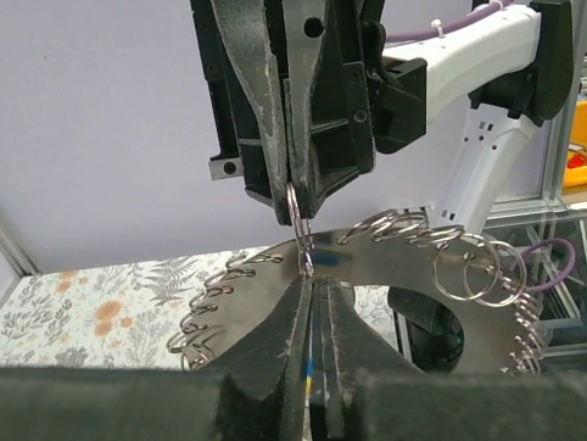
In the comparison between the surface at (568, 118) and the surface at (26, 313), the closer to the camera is the surface at (568, 118).
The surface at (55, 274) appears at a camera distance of 93.8 centimetres.
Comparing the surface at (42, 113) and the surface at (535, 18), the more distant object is the surface at (42, 113).
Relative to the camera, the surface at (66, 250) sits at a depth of 97.3 centimetres.
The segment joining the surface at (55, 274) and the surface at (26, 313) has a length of 9.8 centimetres.
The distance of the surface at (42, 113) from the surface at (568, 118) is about 85.0 centimetres.
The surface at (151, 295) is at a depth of 83.0 centimetres.
